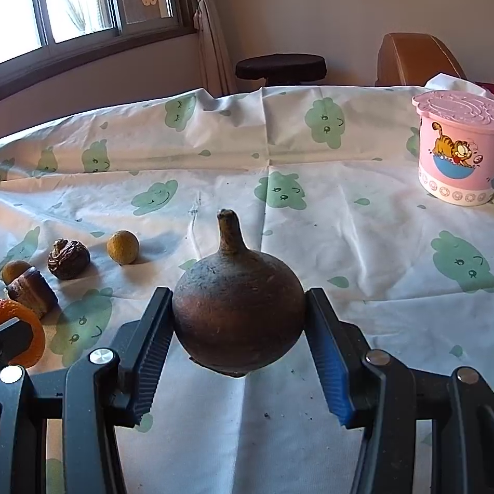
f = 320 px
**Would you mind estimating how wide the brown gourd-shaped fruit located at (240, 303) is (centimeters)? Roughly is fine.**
roughly 4 centimetres

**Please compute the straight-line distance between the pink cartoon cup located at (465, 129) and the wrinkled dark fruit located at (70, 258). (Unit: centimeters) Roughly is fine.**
roughly 33 centimetres

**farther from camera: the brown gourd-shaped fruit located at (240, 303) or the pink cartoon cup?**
the pink cartoon cup

